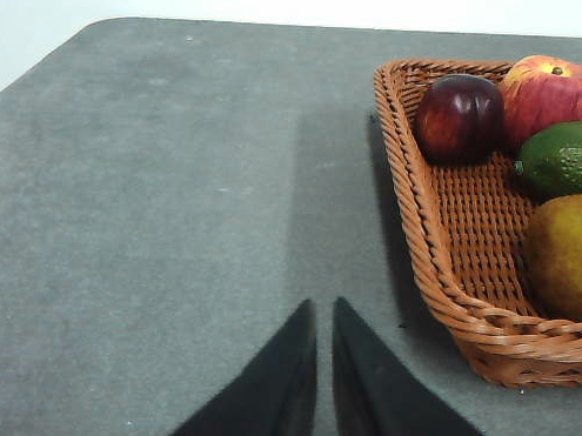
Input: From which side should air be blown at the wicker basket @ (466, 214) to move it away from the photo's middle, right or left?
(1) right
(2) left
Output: (2) left
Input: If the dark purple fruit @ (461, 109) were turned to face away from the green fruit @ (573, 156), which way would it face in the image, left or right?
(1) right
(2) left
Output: (2) left
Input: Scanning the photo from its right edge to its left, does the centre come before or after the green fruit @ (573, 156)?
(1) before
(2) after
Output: (2) after
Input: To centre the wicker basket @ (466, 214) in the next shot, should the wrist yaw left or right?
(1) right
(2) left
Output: (1) right
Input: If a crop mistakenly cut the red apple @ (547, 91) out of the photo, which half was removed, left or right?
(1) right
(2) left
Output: (1) right
